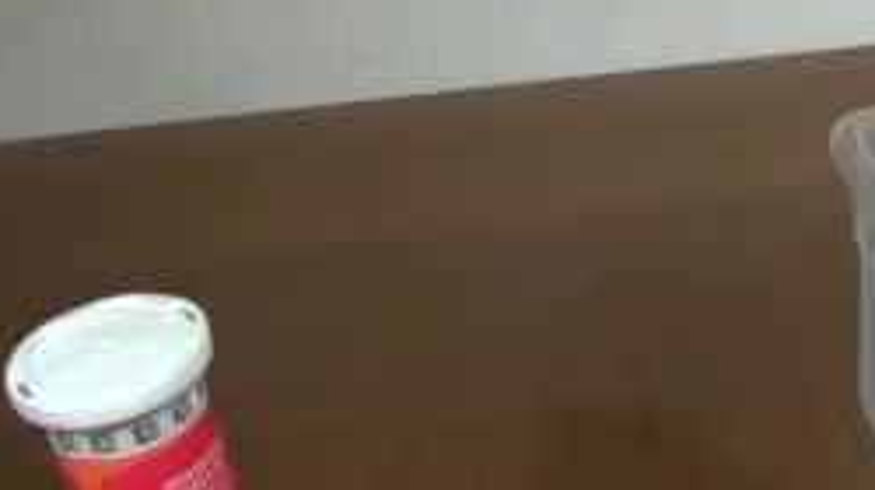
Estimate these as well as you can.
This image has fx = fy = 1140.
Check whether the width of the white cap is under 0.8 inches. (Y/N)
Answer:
N.
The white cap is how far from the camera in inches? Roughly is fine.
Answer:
Roughly 8 inches from the viewpoint.
